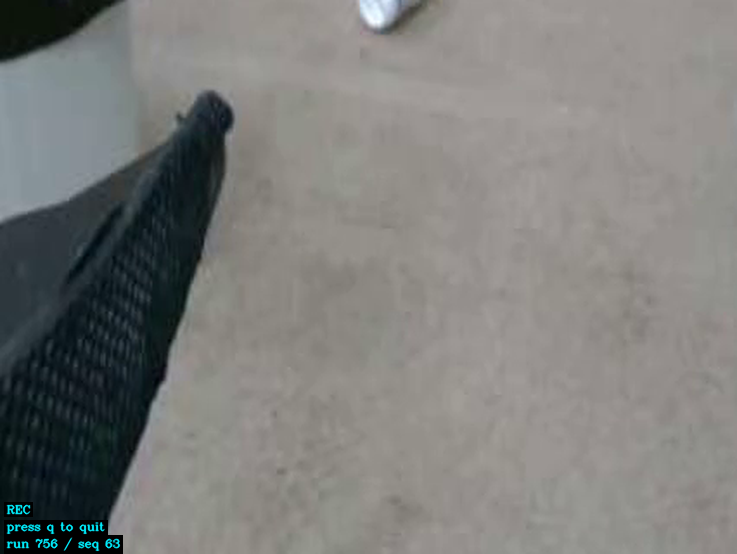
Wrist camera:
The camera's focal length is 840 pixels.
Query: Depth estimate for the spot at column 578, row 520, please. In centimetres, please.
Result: Around 52.8 centimeters
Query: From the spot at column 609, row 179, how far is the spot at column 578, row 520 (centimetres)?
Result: Around 32.7 centimeters
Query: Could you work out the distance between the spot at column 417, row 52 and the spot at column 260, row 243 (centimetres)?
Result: Around 32.1 centimeters
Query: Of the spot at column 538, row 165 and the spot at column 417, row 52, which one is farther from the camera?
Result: The spot at column 417, row 52
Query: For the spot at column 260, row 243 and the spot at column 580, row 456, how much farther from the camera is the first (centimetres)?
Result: Around 17.3 centimeters
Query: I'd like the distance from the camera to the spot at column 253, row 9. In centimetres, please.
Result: Around 105.2 centimeters
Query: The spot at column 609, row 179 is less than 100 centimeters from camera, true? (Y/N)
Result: Y
